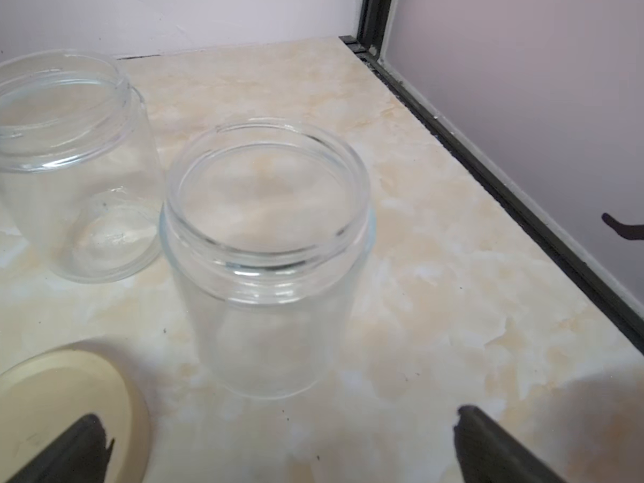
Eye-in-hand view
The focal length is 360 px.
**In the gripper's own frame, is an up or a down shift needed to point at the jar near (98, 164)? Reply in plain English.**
In the gripper's own frame, pointing straight at the jar near (98, 164) requires the gripper to move up.

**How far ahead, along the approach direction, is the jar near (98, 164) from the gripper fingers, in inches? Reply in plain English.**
Projected onto the approach axis, the distance from the fingertips to the jar near (98, 164) comes to 4.4 in.

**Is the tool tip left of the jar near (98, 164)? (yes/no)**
No

